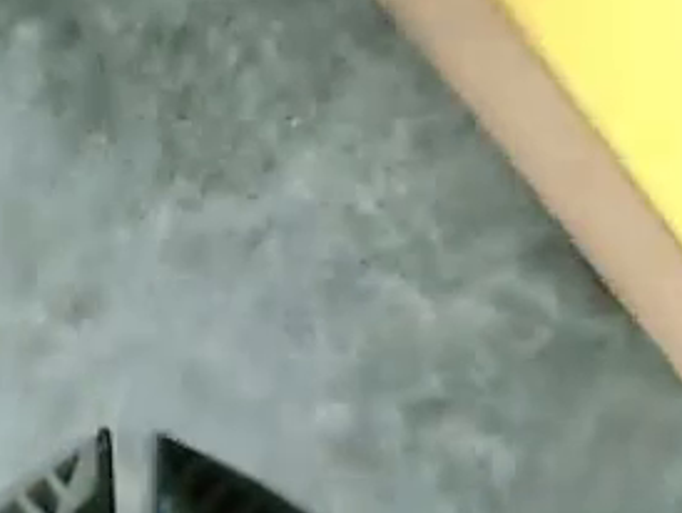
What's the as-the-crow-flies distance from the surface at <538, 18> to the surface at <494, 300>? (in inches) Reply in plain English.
The direct distance between the surface at <538, 18> and the surface at <494, 300> works out to 1.7 inches.
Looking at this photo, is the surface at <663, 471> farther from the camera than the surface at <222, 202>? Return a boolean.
true
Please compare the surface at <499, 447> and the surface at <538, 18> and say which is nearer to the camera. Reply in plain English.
Between the surface at <499, 447> and the surface at <538, 18>, the one that comes first in depth is the surface at <538, 18>.
